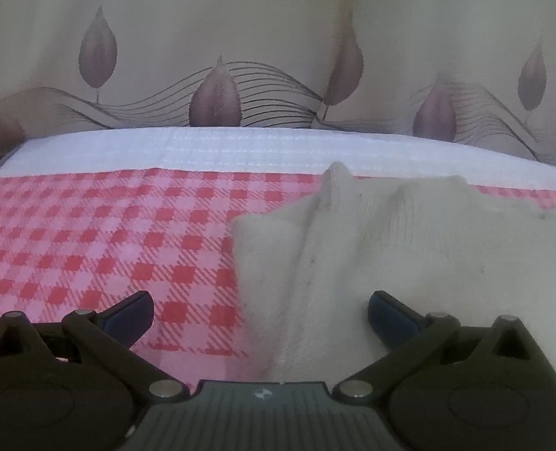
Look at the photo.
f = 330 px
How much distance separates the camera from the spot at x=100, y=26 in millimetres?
270
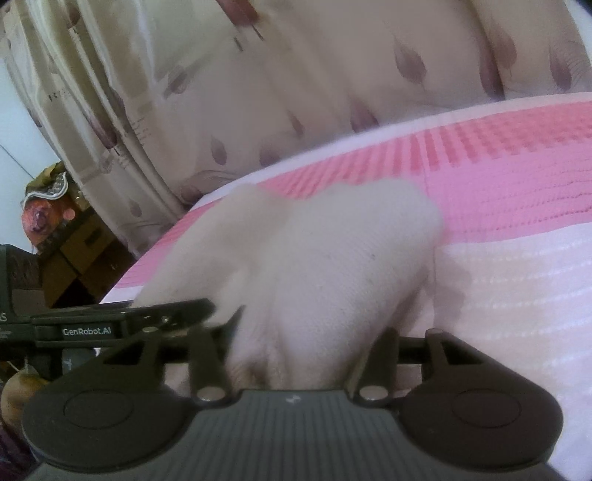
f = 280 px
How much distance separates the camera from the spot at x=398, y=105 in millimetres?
454
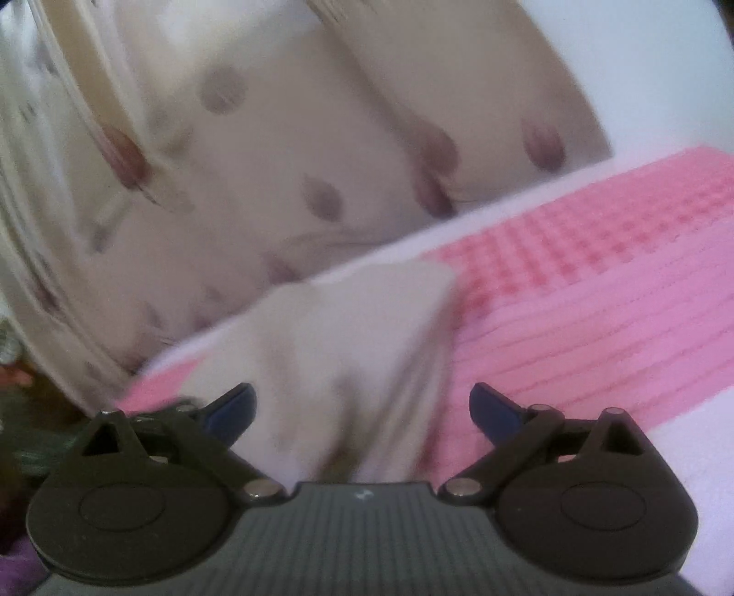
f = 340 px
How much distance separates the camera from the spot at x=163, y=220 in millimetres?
484
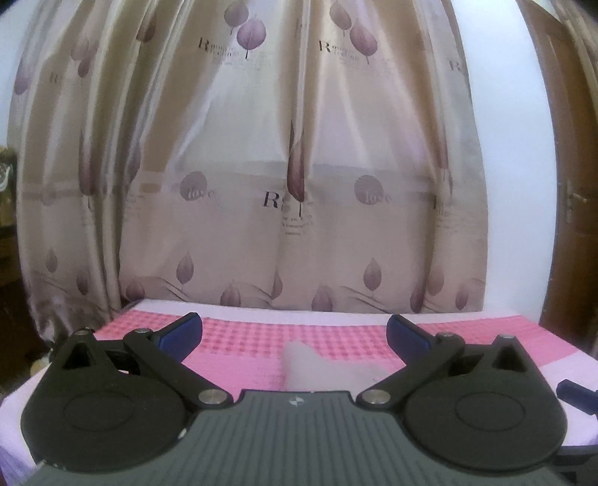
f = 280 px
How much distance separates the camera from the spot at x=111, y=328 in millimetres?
509
